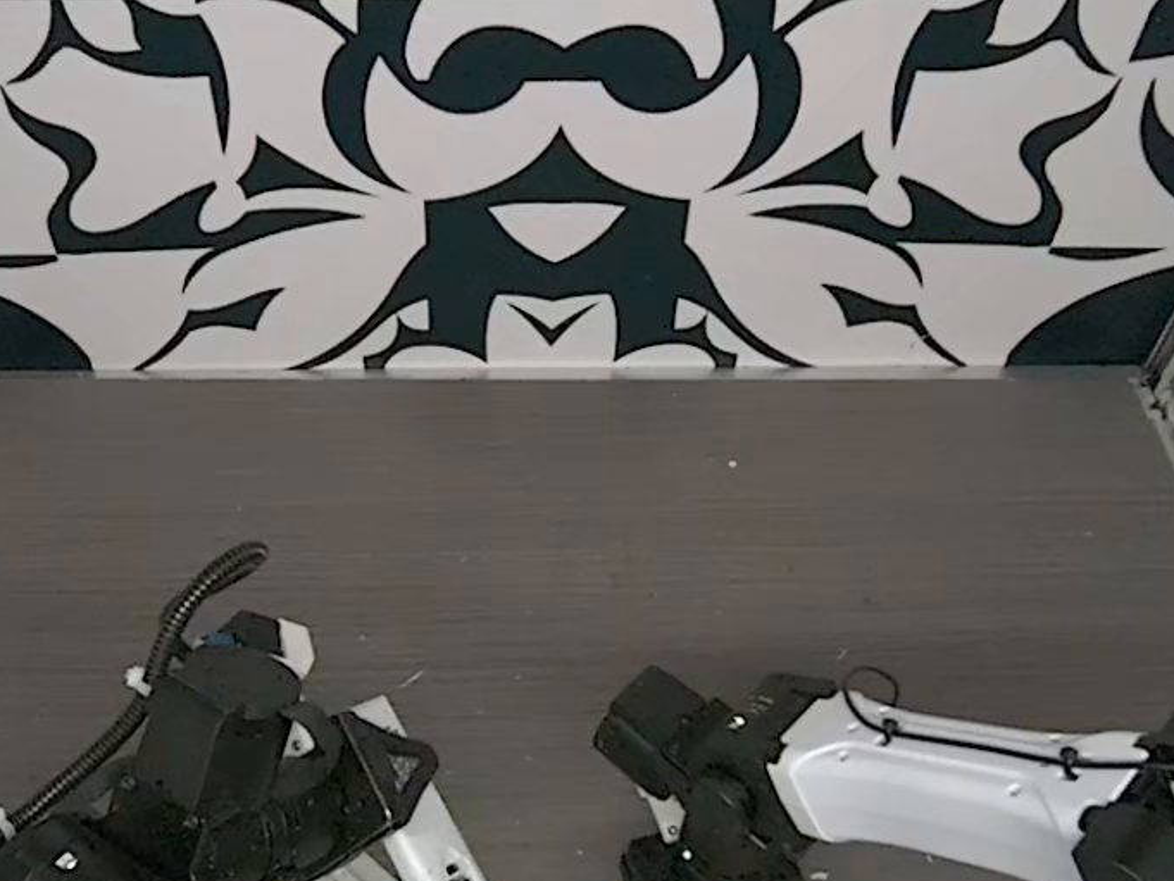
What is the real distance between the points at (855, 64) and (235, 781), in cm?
76.2
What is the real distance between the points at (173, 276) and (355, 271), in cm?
16.8
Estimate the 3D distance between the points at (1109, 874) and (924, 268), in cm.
81.1
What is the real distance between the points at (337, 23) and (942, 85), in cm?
48.8
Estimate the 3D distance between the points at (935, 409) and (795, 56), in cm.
39.9
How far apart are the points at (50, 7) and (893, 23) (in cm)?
64.8
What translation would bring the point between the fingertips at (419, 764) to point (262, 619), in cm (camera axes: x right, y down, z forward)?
-8.7, -9.0, -4.0
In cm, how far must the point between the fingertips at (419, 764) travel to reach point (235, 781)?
20.2
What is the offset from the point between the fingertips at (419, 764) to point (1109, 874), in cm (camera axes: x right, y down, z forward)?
27.2, -1.8, -30.3
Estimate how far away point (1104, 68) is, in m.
1.04
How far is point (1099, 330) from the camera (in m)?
1.25
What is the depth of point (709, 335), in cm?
124.6
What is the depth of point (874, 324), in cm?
123.9
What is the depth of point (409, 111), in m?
1.06
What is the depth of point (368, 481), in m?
1.26
